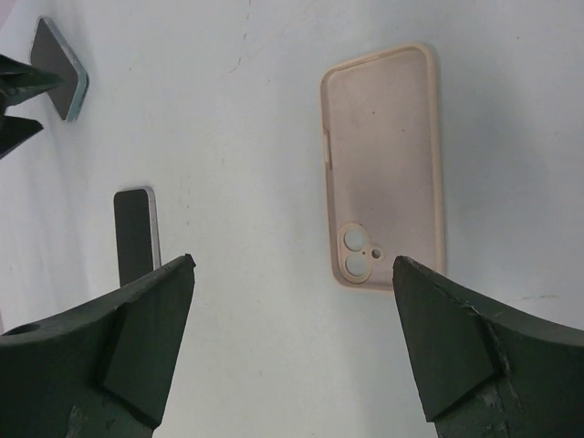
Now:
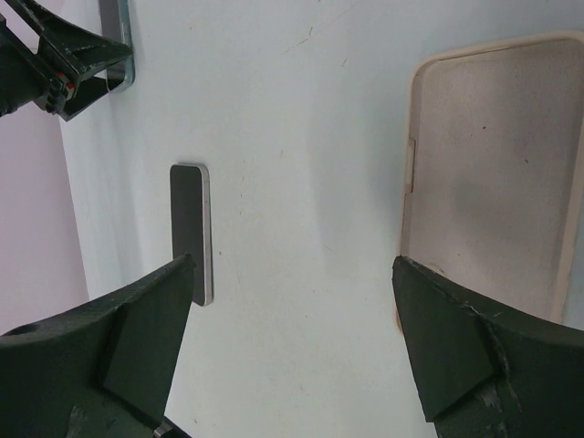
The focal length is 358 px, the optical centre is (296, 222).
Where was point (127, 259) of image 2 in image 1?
[65, 302]
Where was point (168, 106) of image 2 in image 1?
[110, 139]
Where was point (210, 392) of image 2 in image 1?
[167, 416]
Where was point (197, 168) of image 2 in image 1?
[143, 190]
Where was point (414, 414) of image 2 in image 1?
[358, 358]
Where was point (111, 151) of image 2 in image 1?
[46, 193]
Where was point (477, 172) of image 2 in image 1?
[374, 146]
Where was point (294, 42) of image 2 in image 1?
[226, 71]
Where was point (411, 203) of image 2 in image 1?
[331, 179]
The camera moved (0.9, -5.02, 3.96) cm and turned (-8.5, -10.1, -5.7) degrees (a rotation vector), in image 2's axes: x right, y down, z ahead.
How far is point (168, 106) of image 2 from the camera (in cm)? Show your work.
Match in image 1: (110, 139)
Lens distortion: small
Without the rotation = (110, 139) rotated by (8.5, 10.1, 5.7) degrees = (189, 74)
Disparity in y = 74 - 106 = -32 px
Pixels from centre = 74 - 222 = -148 px
Depth = (focal length × move down - pixels from centre × move ahead) / disparity = (358 × (-5.02) - (-148) × 3.96) / (-32) = (-1797.16 - (-586.08)) / (-32) = -1211.08 / (-32) = 37.8 cm
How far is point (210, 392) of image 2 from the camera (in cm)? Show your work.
Match in image 1: (167, 416)
Lens distortion: small
Without the rotation = (167, 416) rotated by (8.5, 10.1, 5.7) degrees = (226, 336)
Disparity in y = 336 - 392 = -56 px
Pixels from centre = 336 - 222 = 114 px
Depth = (focal length × move down - pixels from centre × move ahead) / disparity = (358 × (-5.02) - 114 × 3.96) / (-56) = (-1797.16 - 451.44) / (-56) = -2248.6 / (-56) = 40.2 cm
